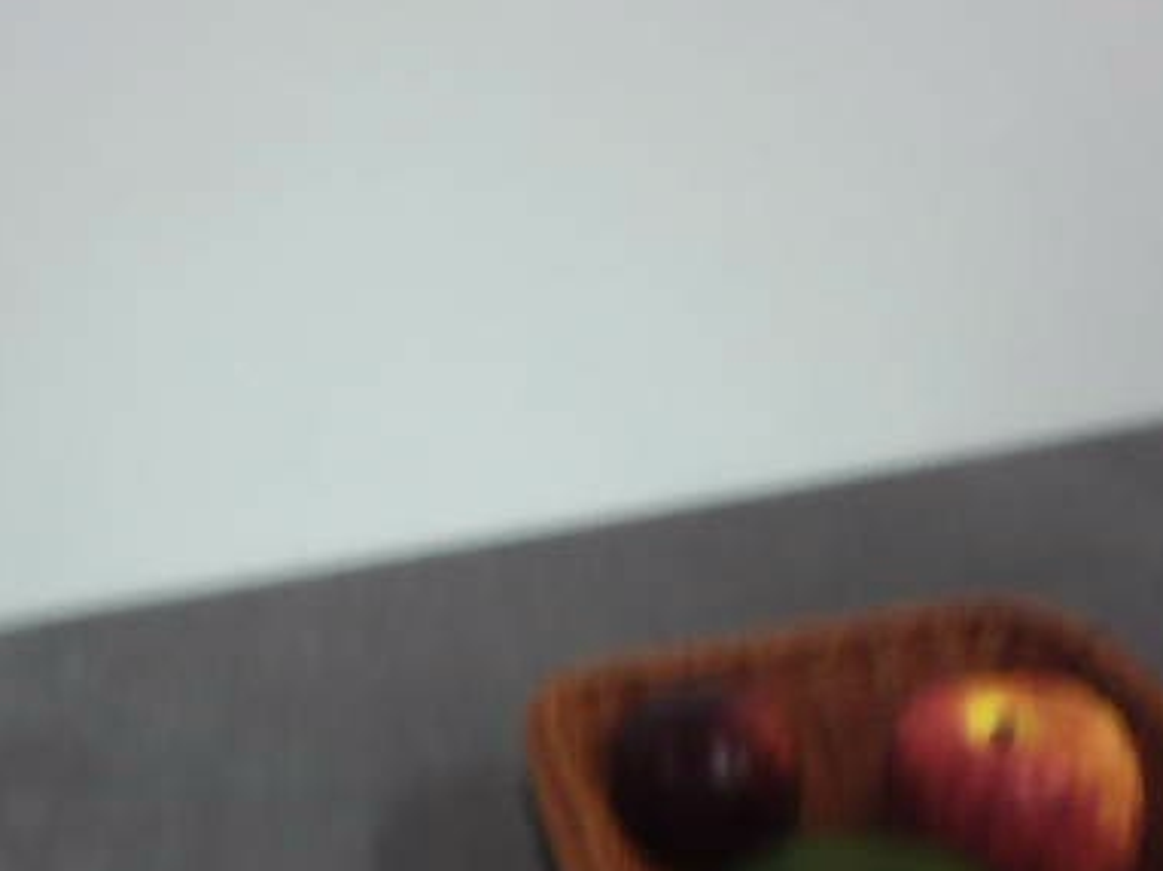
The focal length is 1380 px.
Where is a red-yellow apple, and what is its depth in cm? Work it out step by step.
Location: (1012, 759)
Edges: (968, 852), (1094, 695)
Size in pixels = sqrt((1094 - 968)**2 + (852 - 695)**2) = 201 px
Real size ~ 6.0 cm
Distance from the camera = focal length * real size / size in pixels = 1380 * 6.0 / 201 = 41.2 cm
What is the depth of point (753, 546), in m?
0.710
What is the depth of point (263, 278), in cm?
69.3
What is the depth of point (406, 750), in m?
0.579
